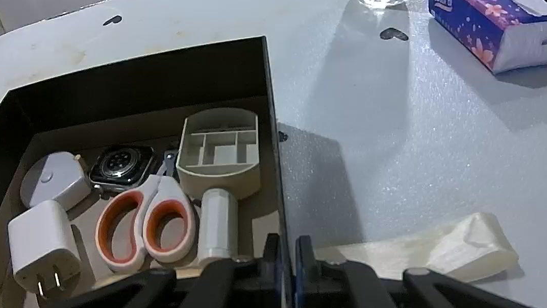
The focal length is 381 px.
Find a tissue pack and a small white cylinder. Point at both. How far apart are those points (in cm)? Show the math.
Tissue pack: pixel (495, 25), depth: about 26.1 cm
Small white cylinder: pixel (217, 222), depth: about 18.7 cm
Difference across the image: about 24.2 cm
Depth difference = 26.1 - 18.7 = 7.4 cm
Straight-line distance = sqrt(difference across the image^2 + depth difference^2) = sqrt(24.2^2 + 7.4^2) = 25.3 cm
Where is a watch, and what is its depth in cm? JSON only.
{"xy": [123, 166], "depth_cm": 23.3}
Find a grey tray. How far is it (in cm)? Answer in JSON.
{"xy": [222, 153], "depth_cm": 22.2}
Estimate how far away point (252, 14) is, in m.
0.399
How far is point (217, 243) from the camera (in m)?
0.179
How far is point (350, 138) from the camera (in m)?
0.250
